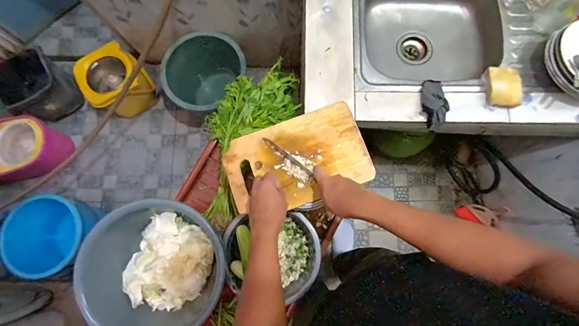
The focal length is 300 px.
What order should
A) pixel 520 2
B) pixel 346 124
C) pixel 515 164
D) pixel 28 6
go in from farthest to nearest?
pixel 28 6
pixel 515 164
pixel 520 2
pixel 346 124

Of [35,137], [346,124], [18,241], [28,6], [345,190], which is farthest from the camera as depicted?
[28,6]

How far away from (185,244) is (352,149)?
0.445 m

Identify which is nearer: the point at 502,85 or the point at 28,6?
the point at 502,85

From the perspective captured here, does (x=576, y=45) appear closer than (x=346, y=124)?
No

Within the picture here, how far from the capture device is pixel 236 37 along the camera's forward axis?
1.245m

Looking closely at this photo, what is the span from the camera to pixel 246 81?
85.3 centimetres

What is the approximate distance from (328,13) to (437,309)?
76.4cm

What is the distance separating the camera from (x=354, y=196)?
50.1 cm

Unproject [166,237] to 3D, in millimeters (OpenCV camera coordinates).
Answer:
(-300, 182, 727)

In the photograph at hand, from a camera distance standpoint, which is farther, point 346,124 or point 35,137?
point 35,137

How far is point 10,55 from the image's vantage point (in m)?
1.449

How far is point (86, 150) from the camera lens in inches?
58.07

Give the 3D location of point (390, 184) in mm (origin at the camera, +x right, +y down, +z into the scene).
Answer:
(473, 100, 1396)

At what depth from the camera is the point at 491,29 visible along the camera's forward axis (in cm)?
84.6

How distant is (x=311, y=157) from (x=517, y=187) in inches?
38.28

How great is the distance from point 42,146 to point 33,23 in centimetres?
68.1

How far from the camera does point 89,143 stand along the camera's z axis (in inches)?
57.64

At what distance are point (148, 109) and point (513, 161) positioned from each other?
1.566m

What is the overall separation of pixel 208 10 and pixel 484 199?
1.372m

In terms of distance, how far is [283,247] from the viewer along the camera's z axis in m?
0.731

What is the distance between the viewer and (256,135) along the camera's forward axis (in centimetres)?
64.2

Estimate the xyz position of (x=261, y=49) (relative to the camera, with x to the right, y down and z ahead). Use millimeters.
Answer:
(-120, -490, 1289)
